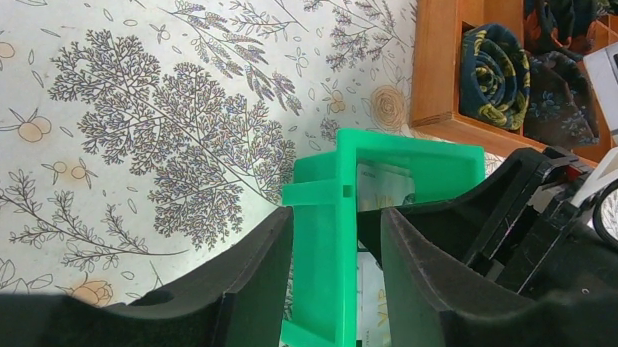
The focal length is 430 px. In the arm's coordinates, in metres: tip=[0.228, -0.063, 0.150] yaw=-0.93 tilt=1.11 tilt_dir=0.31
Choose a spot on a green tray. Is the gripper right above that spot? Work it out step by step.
Green tray: at (446, 165)
Going straight down, the gripper lands at: (214, 221)
Gap right in the image ≈ 0.142 m
Gap up in the image ≈ 0.039 m
Image right, in the arm's axes = (cos(yaw), sin(yaw)) = (cos(-0.93), sin(-0.93)) = (0.598, -0.802)
Image up, in the arm's axes = (-sin(yaw), cos(yaw)) = (0.802, 0.598)
Move = gap right * image right + gap up * image up = 0.142 * (0.598, -0.802) + 0.039 * (0.802, 0.598) = (0.116, -0.091) m
Goal = tip + move = (0.228, -0.063) + (0.116, -0.091) = (0.344, -0.154) m
Length of the move = sqrt(0.116^2 + (-0.091)^2) = 0.147 m
Lined up (within 0.02 m)? 0.147 >= 0.02, so no
